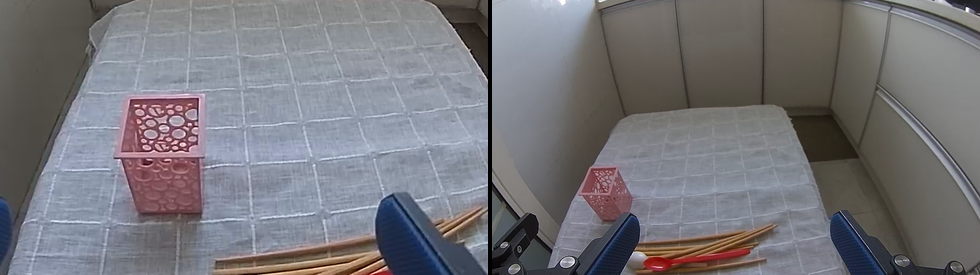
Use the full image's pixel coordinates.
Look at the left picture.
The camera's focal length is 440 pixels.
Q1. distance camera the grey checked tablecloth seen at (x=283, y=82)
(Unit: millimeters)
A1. 587 mm

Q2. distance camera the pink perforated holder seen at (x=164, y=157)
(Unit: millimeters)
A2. 364 mm

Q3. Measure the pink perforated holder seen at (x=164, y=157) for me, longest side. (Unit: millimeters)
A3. 117 mm

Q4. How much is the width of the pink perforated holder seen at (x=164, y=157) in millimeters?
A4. 75 mm

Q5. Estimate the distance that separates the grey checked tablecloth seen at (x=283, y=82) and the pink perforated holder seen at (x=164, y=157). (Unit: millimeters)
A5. 274 mm

